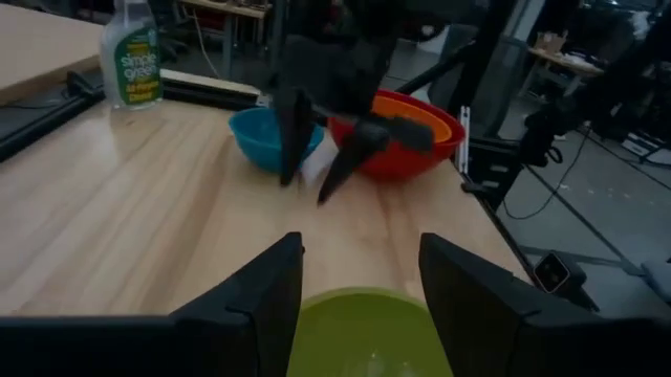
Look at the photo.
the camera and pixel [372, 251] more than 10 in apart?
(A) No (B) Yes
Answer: B
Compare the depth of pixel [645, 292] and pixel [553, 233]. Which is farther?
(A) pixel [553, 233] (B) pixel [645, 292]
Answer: A
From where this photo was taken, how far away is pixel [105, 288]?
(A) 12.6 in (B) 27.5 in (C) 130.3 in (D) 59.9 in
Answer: A
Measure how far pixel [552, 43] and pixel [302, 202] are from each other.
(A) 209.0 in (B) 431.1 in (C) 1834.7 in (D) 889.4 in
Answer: A
